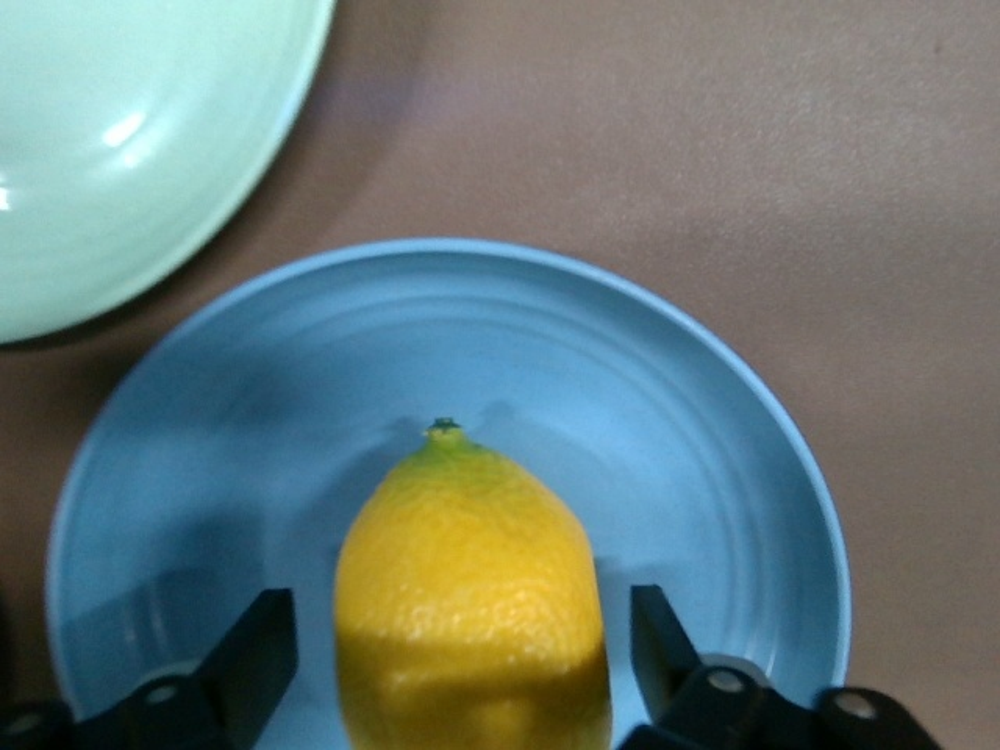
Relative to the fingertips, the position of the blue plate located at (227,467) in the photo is higher.
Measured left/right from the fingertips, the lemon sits 0.4 cm right.
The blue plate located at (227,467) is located 7.2 cm from the end effector's fingertips.
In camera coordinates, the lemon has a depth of 11.0 cm.
